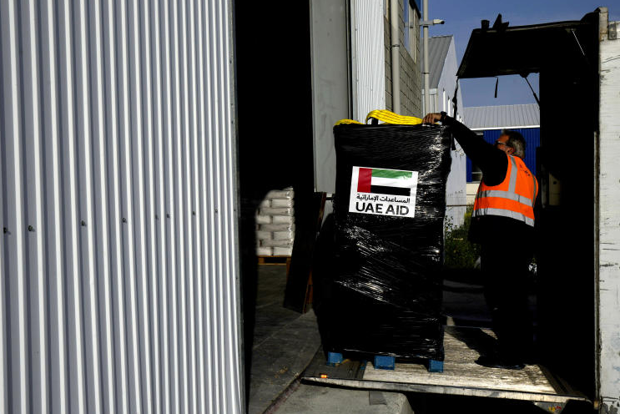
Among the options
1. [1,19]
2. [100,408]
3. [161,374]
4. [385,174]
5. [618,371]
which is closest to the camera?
[1,19]

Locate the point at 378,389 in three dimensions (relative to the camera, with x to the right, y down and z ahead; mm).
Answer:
(496, 1319, 4391)

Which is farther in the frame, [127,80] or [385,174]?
[385,174]

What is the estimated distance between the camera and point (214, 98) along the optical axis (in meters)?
3.29

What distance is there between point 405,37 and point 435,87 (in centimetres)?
940

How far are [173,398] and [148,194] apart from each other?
3.14 feet

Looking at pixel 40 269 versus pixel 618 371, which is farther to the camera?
pixel 618 371

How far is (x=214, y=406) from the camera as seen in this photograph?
10.5 feet

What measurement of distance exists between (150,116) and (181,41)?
51 cm

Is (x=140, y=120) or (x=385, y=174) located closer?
(x=140, y=120)

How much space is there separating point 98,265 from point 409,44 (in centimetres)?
1303

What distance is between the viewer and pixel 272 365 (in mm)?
4996

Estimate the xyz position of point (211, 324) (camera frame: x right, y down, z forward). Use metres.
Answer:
(-0.53, 0.63, 3.23)

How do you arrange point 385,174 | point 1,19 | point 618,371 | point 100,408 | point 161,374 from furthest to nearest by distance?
point 385,174
point 618,371
point 161,374
point 100,408
point 1,19

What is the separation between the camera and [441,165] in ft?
14.6

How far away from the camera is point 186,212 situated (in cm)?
297

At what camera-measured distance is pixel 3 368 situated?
1.82 meters

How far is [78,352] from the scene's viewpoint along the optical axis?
2184 millimetres

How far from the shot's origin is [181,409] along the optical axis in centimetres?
289

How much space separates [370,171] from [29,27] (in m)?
2.93

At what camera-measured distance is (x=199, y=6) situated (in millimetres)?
3131

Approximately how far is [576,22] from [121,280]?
334cm

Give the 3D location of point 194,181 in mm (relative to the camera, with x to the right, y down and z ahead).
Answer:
(-590, -130, 3047)
